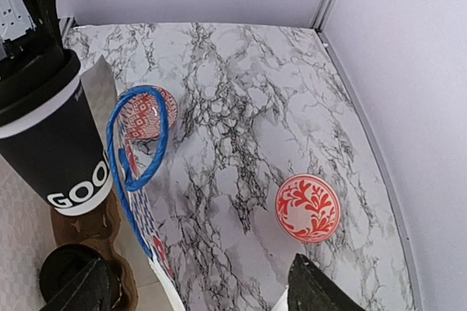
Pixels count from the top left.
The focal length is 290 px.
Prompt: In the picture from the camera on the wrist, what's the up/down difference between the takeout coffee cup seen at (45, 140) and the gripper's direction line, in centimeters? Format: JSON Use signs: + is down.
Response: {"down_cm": -1.3}

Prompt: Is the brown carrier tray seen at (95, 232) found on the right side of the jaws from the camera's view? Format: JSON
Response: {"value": false}

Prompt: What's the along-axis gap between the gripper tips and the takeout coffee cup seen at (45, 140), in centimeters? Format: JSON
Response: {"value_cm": 7.7}

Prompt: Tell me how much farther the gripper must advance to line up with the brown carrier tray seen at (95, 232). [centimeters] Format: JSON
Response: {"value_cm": 24.4}

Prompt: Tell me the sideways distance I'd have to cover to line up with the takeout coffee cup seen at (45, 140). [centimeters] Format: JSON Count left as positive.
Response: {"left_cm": 9.2}

